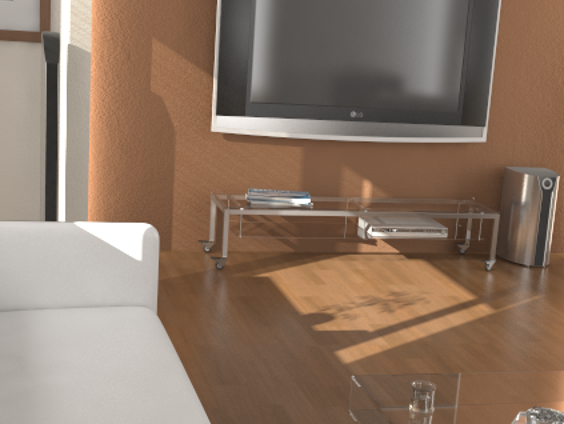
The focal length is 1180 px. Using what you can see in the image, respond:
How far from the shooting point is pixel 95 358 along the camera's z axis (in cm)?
356

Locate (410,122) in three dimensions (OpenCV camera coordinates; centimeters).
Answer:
(72, -50, 666)

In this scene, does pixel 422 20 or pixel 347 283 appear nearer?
pixel 347 283

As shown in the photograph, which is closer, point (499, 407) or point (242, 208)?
point (499, 407)

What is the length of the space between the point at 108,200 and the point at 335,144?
129 cm

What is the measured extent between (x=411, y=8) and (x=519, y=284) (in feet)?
5.30

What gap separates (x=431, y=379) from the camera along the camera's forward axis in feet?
12.4

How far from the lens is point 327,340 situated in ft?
16.8

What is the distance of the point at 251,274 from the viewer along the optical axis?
6.18 metres

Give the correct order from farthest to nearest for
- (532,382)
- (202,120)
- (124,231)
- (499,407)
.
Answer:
(202,120), (124,231), (532,382), (499,407)

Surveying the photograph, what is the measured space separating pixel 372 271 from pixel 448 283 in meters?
0.43

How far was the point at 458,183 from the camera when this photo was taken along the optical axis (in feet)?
22.7

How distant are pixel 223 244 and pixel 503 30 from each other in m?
2.06

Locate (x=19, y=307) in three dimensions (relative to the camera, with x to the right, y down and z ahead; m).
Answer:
(-0.89, 0.33, 4.05)

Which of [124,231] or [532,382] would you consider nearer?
[532,382]

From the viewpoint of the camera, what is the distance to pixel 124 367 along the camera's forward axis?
3.48m

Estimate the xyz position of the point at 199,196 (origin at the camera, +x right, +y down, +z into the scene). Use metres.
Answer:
(-0.45, -0.08, 6.56)

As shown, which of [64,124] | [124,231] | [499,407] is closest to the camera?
[499,407]

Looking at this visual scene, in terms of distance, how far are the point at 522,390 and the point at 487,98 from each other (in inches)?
128

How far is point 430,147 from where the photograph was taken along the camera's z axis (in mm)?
6820

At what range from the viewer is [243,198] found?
642cm

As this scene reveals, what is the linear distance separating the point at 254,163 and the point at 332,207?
56cm

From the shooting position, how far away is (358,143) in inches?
264
